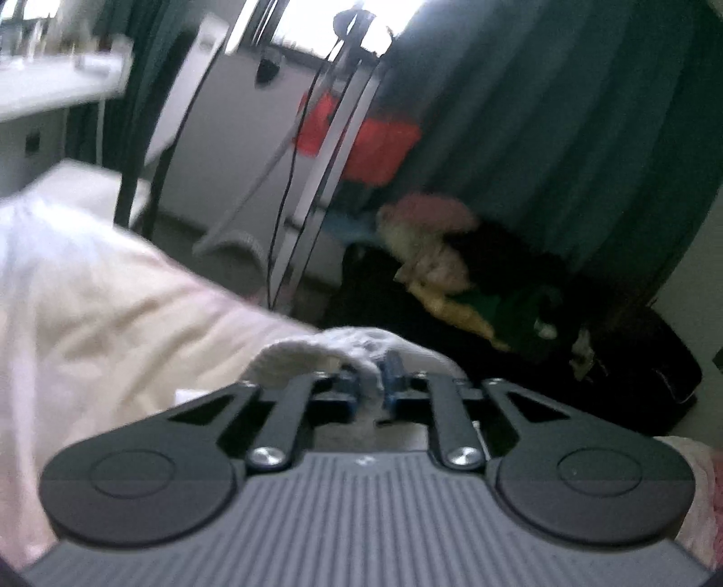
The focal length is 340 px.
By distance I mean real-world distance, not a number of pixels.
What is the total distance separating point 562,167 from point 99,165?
207.1 centimetres

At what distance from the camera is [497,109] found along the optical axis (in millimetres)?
1072

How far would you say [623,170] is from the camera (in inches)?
42.34

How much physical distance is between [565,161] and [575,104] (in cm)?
25.1

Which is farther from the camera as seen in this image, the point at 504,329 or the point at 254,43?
the point at 254,43

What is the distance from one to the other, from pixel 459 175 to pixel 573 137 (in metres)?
0.524

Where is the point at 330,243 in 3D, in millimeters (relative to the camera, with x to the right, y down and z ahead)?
(-119, -140, 1074)

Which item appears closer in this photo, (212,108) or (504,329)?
(504,329)

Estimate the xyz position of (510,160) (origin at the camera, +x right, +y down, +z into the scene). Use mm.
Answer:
(555, -489, 1160)

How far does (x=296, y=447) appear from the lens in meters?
0.062

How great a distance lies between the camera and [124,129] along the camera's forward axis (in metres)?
1.110

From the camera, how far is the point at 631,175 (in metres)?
1.076

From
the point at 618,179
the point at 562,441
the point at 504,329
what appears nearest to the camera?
the point at 562,441

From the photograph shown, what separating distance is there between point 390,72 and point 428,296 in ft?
2.643

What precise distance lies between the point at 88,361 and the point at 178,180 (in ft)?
4.769

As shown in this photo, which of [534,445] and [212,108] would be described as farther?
[212,108]

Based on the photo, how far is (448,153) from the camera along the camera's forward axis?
1176 millimetres

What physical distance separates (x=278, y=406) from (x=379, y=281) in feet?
2.898

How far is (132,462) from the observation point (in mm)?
46

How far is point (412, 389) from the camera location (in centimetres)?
9.9

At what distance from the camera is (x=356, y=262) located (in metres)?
1.012

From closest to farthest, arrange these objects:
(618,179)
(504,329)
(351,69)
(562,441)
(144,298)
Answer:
(562,441) < (144,298) < (351,69) < (504,329) < (618,179)

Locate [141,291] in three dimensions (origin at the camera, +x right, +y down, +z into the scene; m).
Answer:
(-0.214, 0.004, 0.265)
